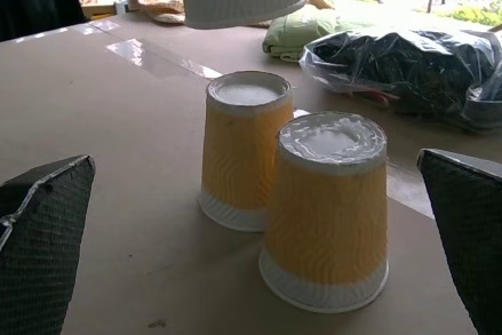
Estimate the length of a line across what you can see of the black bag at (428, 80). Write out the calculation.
Physical size ≈ 7.6 cm
Edge pixels: (425, 115), (433, 28)
Size in the image = √((433 - 425)² + (115 - 28)²) = 87 px
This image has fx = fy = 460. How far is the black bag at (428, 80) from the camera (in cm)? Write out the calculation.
Depth = focal length · physical size / size in the image = 460 · 7.6 / 87 = 40.2 cm
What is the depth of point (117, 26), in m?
0.73
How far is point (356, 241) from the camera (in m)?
0.22
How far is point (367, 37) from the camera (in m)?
0.41
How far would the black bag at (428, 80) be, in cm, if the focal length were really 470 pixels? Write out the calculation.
Depth = focal length · physical size / size in the image = 470 · 7.6 / 87 = 41.1 cm
